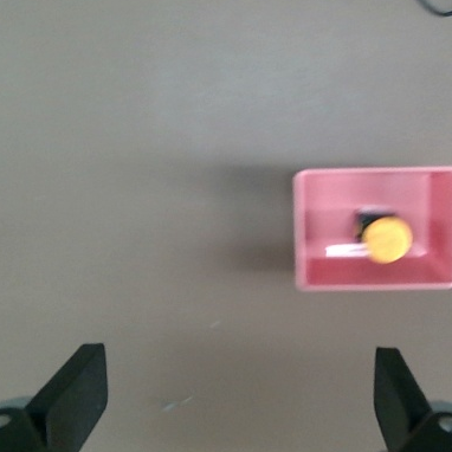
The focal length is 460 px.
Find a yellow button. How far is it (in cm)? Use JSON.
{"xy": [388, 238], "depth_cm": 39.7}
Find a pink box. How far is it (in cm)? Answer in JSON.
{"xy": [426, 195], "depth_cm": 46.9}
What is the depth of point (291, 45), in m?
0.454
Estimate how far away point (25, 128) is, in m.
0.472
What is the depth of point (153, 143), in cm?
47.1
